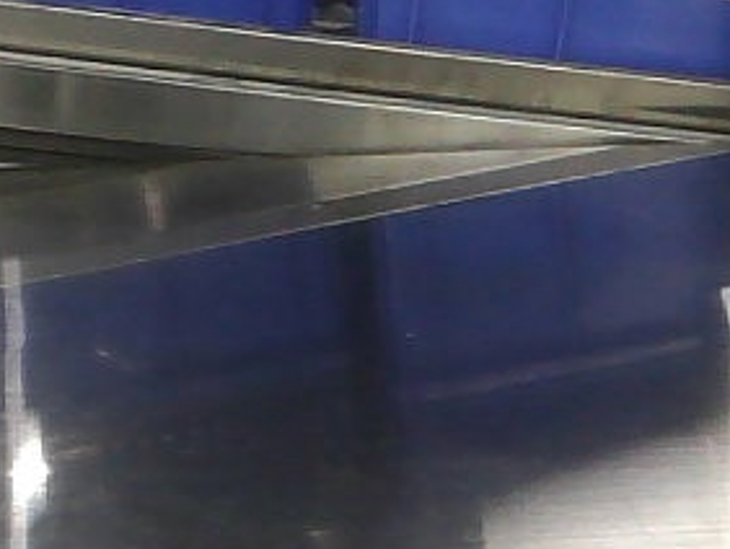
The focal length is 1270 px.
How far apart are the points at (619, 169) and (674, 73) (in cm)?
7.2
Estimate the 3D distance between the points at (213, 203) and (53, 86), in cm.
11.6
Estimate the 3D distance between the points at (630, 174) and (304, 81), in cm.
23.7
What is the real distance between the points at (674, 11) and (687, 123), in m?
0.078
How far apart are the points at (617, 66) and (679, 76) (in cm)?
4.2
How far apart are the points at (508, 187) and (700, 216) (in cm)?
14.7
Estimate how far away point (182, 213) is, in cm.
79.7
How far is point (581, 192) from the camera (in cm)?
88.7
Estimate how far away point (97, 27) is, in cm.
79.6
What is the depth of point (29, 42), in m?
0.791
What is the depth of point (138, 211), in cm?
79.9
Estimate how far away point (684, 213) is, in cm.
90.3
